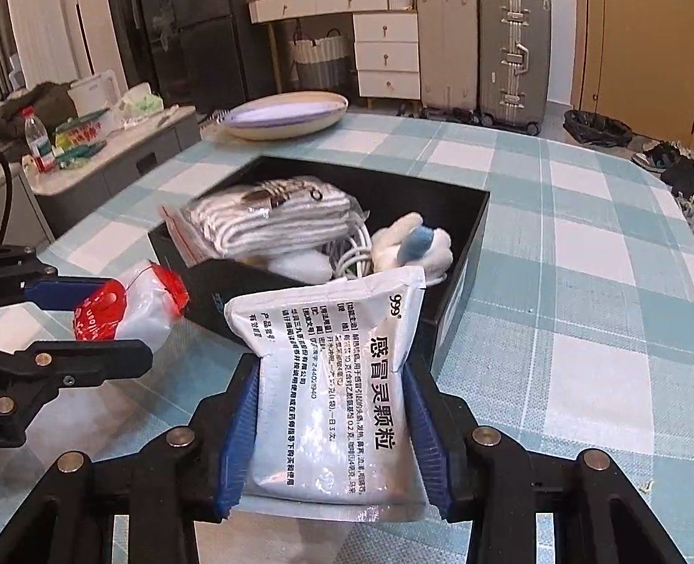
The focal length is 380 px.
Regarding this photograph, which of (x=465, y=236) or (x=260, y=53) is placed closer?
(x=465, y=236)

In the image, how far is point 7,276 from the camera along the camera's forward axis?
0.134 meters

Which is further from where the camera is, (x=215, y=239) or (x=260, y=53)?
(x=260, y=53)

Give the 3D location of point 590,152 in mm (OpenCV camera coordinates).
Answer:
(355, -184, 450)

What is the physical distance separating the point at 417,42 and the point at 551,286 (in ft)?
5.969

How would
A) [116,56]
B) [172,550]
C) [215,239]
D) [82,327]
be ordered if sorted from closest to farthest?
[172,550], [82,327], [215,239], [116,56]

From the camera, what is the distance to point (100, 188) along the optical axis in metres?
0.835

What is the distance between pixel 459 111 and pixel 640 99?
4.046 feet

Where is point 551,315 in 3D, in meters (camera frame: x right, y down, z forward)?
(0.141, 0.024, 0.237)

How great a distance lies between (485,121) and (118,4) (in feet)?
9.409

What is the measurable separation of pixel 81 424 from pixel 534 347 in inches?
11.51

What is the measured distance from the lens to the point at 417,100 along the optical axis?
73.10 inches

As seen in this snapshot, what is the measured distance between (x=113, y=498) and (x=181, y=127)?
1.232 metres

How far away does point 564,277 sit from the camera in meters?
0.264

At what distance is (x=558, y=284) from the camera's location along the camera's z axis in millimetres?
259

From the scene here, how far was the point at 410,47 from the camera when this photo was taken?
1.648m

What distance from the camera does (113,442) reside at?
0.181 metres

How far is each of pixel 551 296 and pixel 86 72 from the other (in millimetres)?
3900

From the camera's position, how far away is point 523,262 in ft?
0.924

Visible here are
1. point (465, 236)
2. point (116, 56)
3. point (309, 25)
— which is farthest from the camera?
point (116, 56)

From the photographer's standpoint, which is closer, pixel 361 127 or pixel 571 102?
pixel 361 127

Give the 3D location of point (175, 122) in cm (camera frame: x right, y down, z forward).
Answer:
(-53.2, -49.6, 103.0)

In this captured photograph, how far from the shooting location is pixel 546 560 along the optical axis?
123 mm
